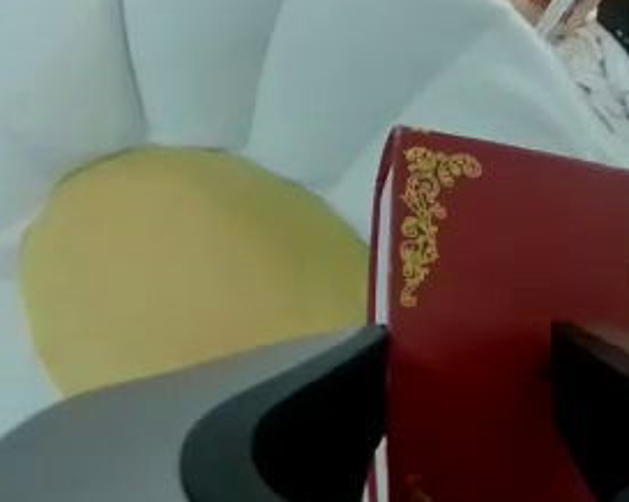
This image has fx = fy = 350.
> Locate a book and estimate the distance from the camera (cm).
(593, 286), 8.6 centimeters
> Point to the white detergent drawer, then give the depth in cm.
Not in the image.
